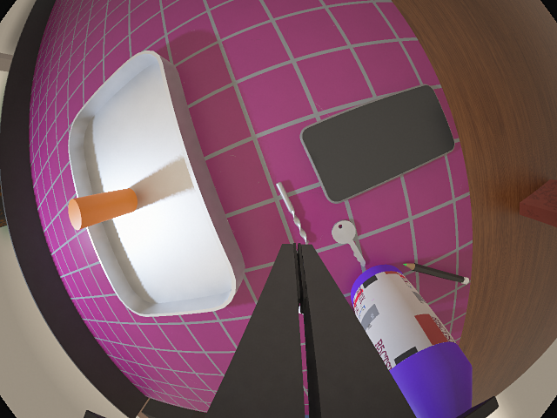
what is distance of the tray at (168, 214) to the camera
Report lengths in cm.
Close to 20.4 cm.

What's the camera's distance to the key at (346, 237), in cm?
18.5 cm.

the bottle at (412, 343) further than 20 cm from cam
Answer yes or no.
no

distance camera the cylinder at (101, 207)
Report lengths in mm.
Close to 152 mm.

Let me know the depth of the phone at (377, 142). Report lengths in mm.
161 mm, roughly.

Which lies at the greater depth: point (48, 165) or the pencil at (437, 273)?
Looks like point (48, 165).

